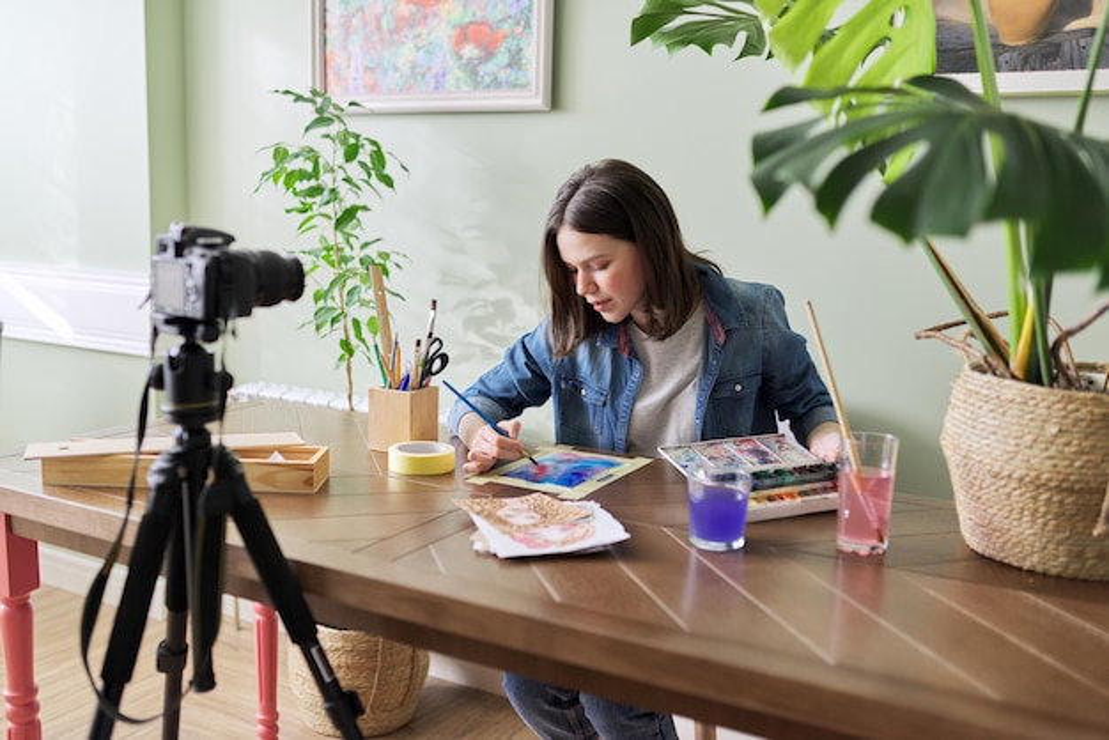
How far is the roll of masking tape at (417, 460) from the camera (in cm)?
152.6
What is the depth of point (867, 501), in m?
1.21
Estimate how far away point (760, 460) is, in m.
1.45
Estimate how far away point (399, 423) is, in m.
1.66
